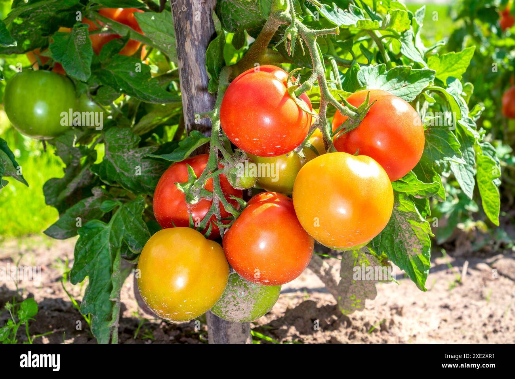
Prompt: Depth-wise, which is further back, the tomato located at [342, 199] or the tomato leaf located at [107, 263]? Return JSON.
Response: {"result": "tomato leaf"}

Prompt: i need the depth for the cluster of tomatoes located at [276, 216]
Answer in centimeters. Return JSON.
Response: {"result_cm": 55.4}

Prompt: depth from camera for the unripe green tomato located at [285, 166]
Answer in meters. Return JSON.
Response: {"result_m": 0.581}

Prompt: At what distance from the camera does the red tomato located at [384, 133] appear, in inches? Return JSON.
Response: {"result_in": 21.4}

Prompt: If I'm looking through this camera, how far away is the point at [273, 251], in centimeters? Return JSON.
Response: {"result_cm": 55.1}

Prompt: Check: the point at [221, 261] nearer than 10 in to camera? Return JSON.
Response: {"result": false}

